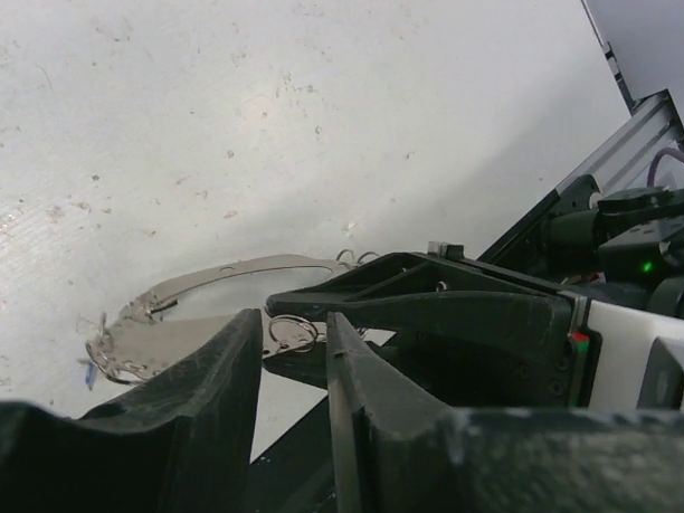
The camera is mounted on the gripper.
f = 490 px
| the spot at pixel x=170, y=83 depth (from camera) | 332 mm |
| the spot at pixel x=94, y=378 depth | 291 mm |
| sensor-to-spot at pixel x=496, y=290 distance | 202 mm |
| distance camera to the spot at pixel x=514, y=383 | 196 mm |
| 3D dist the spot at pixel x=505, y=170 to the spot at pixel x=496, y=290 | 326 mm |
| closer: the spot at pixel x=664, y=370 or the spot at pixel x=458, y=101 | The spot at pixel x=664, y=370 |
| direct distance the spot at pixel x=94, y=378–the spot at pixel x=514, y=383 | 245 mm |
